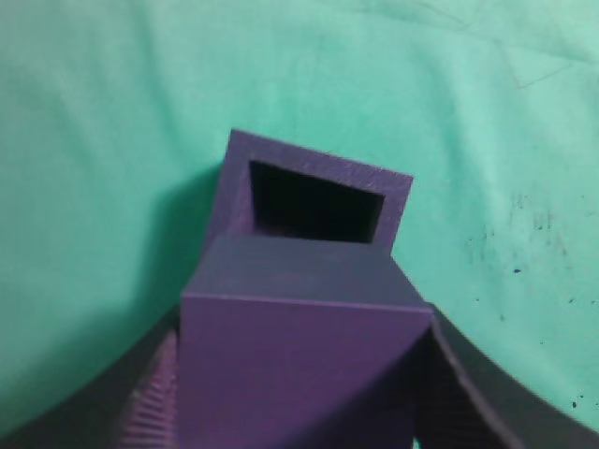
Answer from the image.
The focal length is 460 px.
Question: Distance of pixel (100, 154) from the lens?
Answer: 11.4 inches

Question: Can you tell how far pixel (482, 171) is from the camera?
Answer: 10.3 inches

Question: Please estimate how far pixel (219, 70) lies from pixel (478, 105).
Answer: 6.0 inches

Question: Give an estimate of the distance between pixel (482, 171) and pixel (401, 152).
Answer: 1.8 inches

